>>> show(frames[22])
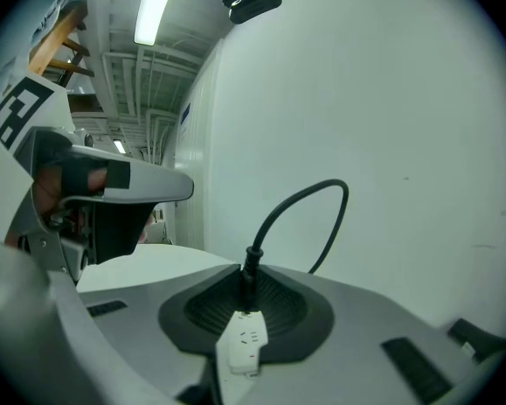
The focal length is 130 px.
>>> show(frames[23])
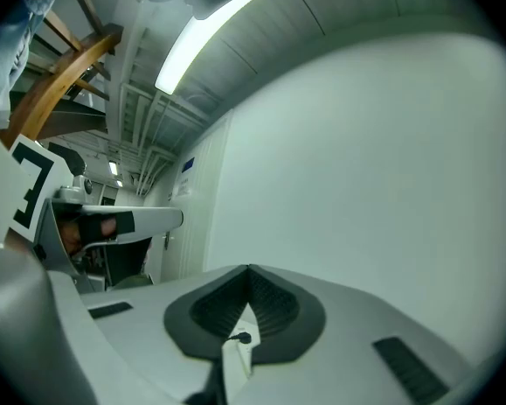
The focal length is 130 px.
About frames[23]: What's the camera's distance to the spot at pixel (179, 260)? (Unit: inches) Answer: 34.2
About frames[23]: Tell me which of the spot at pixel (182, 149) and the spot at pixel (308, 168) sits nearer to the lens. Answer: spot at pixel (308, 168)
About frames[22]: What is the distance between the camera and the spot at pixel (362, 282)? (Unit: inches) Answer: 6.6
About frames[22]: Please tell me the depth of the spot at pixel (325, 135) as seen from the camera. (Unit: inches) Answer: 8.9
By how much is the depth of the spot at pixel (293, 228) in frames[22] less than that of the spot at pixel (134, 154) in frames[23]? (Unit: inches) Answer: 53.3
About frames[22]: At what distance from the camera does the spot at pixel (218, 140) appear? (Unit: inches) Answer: 25.6
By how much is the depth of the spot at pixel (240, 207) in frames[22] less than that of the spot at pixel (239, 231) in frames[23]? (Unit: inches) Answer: 4.0
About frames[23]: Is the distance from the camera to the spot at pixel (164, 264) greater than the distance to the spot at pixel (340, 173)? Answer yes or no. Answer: yes
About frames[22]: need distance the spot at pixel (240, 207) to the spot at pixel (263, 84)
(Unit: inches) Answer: 18.3
